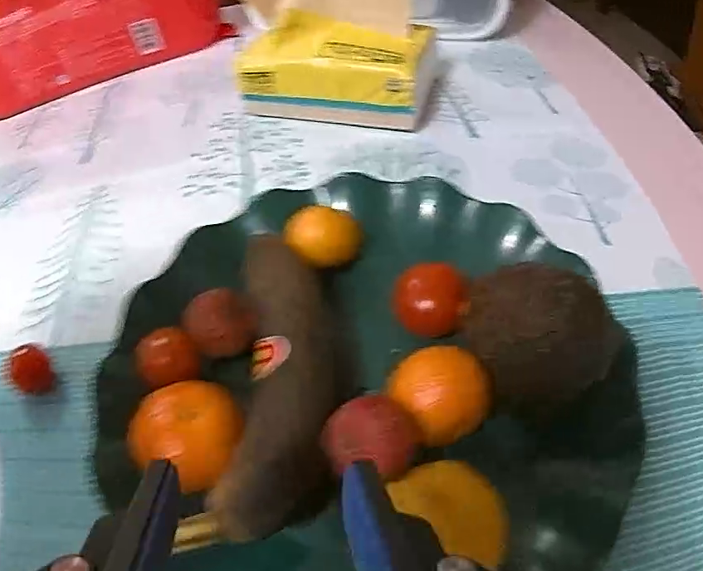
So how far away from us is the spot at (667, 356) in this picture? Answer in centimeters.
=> approximately 22.6 cm
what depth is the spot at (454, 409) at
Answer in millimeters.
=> approximately 174 mm
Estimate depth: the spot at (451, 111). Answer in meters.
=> approximately 0.364 m
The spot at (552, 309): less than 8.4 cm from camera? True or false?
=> false
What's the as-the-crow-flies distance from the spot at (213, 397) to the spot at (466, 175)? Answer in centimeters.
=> approximately 21.3 cm
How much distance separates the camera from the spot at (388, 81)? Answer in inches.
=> approximately 12.5 in
